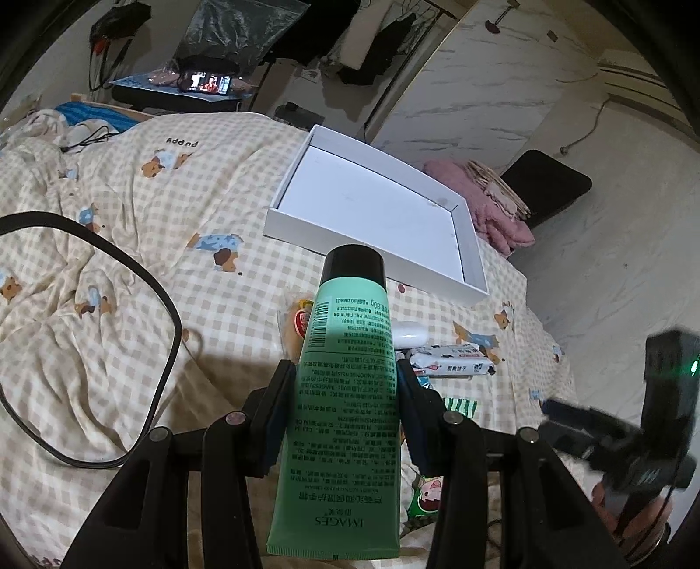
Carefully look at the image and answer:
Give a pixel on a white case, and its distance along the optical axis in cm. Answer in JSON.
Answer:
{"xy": [409, 333], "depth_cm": 23.8}

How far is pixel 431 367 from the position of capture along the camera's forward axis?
8.49 inches

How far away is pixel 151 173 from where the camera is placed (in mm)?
248

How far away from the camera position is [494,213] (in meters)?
0.643

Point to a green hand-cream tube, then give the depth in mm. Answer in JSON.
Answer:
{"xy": [346, 385], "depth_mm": 95}

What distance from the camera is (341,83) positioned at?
4.206ft

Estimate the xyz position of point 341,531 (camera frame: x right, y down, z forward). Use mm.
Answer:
(0, 77, 65)

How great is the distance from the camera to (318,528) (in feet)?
0.214

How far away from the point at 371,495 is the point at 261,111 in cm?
197.2

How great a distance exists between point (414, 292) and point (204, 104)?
28.73 inches

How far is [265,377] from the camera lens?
0.188 metres

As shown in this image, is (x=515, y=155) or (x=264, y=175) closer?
(x=264, y=175)

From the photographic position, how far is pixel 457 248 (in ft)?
1.208

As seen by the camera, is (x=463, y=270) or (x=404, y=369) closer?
(x=404, y=369)

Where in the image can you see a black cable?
[171, 350]

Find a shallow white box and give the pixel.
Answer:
[289,210]

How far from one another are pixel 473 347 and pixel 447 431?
0.206 metres

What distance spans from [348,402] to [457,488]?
51 millimetres

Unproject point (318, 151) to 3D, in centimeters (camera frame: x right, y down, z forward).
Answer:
(-3.6, -21.3, 34.5)

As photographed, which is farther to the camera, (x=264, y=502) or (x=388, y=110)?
(x=388, y=110)

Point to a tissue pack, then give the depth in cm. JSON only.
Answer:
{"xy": [451, 359], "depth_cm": 21.7}

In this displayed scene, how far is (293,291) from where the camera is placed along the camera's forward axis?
0.241 meters
